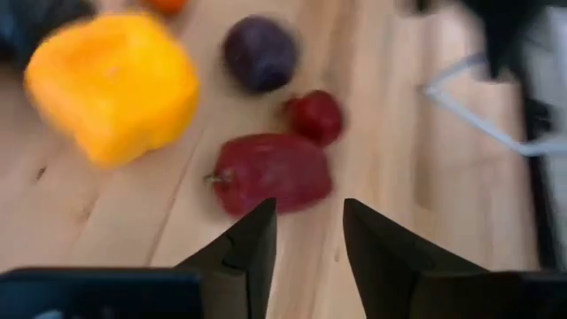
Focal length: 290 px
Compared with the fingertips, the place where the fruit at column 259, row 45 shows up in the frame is higher.
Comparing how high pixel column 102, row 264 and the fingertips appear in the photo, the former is lower.
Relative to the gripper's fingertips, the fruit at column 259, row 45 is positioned 2.9 cm left, 6.0 cm up and 12.7 cm forward.
